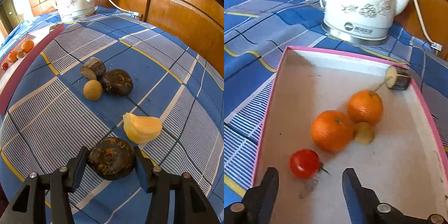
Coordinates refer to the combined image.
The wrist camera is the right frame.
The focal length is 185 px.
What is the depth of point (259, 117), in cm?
19.7
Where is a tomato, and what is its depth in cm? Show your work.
Position in the image: (305, 164)
Edges: (293, 174), (315, 152)
Span in pixels = √((315 − 293)² + (174 − 152)²) = 31 px
Actual span ≈ 2.6 cm
Depth = focal length × actual span / span in pixels = 185 × 2.6 / 31 = 15.5 cm
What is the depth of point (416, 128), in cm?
21.0
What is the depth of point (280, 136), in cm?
18.4
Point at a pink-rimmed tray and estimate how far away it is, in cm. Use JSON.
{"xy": [281, 71], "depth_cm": 21.9}
